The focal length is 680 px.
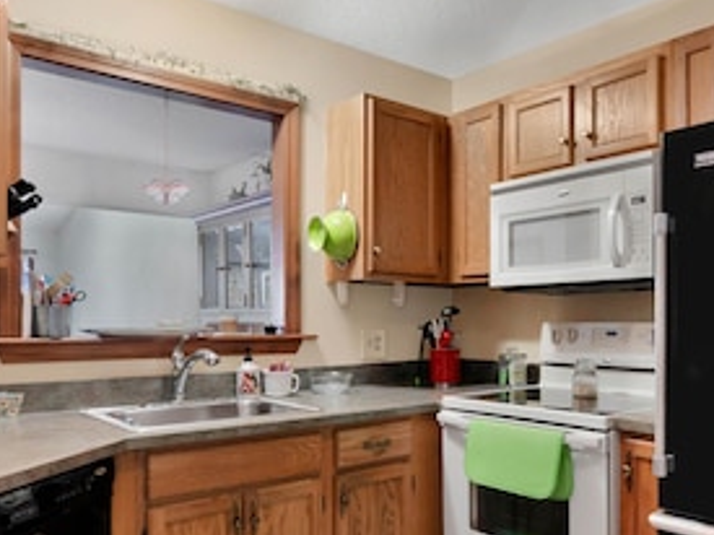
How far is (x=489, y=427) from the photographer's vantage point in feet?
7.24

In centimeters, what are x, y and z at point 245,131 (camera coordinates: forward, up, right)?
(467, 85, -66)

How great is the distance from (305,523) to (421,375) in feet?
4.01

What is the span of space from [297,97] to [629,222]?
5.23 ft

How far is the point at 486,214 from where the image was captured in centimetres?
293

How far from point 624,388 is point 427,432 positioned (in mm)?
783

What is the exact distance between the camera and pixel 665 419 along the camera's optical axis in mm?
1623

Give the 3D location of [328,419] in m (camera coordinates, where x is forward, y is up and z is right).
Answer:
(2.32, -0.52, -0.08)

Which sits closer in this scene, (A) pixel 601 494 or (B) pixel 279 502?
(A) pixel 601 494

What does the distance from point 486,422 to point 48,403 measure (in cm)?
149

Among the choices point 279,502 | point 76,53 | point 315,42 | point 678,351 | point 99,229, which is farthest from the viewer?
point 99,229

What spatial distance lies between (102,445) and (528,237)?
158 centimetres

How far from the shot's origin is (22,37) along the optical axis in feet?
8.42

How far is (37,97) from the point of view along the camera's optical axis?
4.40m

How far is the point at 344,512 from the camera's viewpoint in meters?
2.36

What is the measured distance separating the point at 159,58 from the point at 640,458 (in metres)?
2.25

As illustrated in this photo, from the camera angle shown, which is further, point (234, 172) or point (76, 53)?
point (234, 172)

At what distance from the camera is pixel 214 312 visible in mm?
4996

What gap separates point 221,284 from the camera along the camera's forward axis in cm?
508

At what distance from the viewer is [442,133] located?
3.19 meters

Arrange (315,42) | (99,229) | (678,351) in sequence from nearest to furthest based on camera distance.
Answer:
(678,351)
(315,42)
(99,229)

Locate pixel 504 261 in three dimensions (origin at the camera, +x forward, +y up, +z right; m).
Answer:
(2.64, 0.02, 0.61)

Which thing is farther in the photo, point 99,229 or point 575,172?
point 99,229
